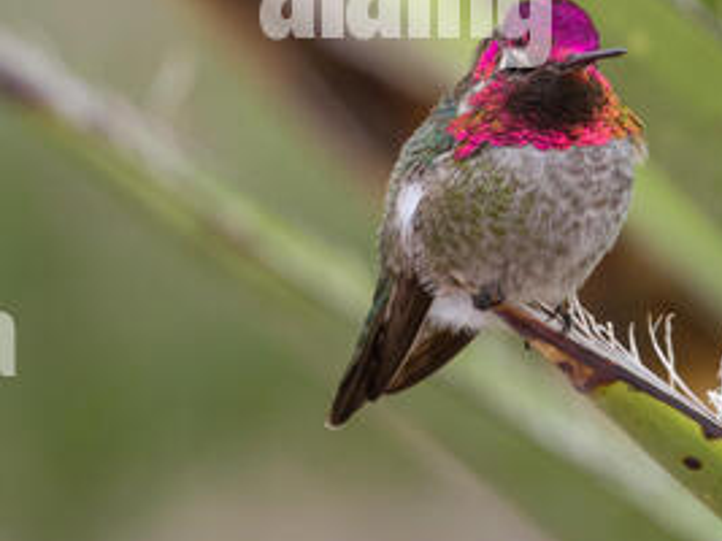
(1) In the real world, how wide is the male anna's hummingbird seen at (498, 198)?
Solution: Approximately 38 millimeters
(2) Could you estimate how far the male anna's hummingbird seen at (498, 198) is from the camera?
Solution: Approximately 494 millimeters
